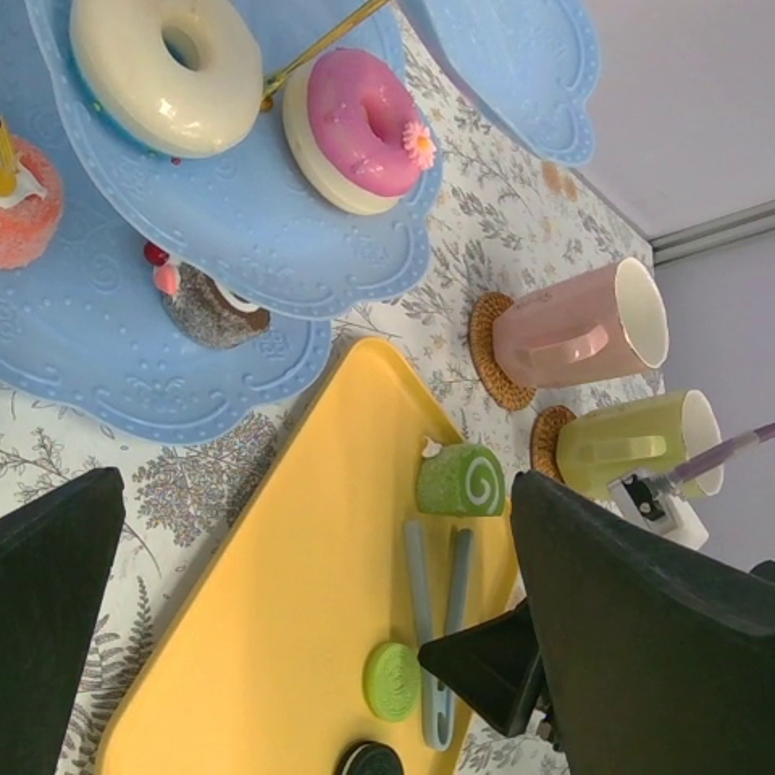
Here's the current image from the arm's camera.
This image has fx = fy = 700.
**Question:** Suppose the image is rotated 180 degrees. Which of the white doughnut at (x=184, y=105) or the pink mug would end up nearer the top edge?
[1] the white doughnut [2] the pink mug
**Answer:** [2]

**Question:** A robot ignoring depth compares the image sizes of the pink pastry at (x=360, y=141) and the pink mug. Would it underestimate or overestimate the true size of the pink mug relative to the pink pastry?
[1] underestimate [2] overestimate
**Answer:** [1]

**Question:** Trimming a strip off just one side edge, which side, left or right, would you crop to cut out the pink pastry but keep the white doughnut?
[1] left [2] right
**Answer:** [2]

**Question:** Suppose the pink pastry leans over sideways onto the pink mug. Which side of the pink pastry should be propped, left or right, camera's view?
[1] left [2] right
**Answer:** [2]

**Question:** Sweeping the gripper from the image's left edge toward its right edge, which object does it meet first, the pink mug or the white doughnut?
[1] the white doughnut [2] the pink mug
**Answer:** [1]

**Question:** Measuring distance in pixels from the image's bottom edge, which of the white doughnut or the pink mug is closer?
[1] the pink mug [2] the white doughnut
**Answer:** [1]

